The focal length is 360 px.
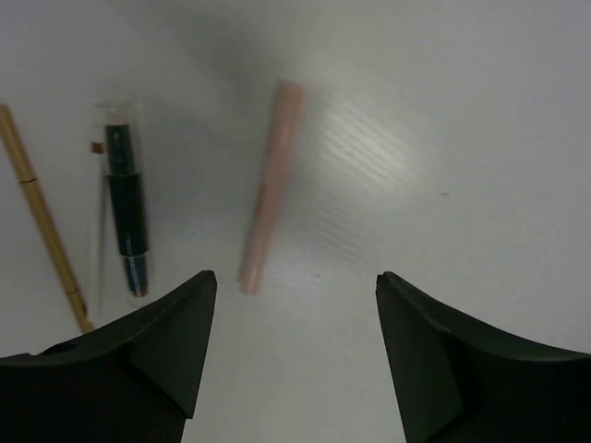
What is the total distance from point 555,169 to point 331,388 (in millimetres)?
223

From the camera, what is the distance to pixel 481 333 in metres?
0.082

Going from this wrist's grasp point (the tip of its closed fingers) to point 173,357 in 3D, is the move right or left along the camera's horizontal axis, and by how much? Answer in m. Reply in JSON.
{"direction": "left", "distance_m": 0.032}

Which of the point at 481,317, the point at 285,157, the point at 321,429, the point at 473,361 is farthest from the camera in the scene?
the point at 321,429

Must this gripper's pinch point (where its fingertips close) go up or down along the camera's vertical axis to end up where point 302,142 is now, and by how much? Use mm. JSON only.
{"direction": "up", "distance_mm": 70}

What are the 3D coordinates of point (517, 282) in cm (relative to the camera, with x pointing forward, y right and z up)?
(26.4, 15.8, -4.2)

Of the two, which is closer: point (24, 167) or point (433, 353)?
point (433, 353)

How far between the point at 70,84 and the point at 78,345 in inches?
6.50

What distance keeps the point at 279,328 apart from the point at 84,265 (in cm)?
13.4

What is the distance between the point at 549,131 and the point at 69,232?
29.9 cm

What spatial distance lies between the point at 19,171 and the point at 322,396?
25.7cm

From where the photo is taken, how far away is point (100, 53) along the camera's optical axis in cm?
18.2

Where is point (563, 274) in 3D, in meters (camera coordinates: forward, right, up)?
(0.265, 0.193, -0.036)

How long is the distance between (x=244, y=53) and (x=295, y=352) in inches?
7.98

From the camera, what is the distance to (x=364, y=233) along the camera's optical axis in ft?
0.775

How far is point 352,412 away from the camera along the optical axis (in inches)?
11.84

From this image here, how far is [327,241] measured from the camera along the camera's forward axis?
9.28 inches

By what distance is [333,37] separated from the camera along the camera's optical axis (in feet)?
0.621

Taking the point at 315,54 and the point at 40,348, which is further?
the point at 40,348

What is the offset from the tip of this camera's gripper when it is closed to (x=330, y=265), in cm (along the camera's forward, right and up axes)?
(9.4, 2.1, -0.5)

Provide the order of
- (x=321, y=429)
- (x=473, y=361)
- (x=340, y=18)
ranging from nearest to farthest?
(x=473, y=361) → (x=340, y=18) → (x=321, y=429)

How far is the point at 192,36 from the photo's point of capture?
0.601 ft

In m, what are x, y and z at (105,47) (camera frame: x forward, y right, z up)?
(0.182, -0.099, 0.090)

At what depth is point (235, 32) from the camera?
7.26 inches

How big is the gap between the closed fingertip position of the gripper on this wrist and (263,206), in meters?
0.083

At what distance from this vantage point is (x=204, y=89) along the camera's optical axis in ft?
0.635

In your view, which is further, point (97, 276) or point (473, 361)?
point (97, 276)
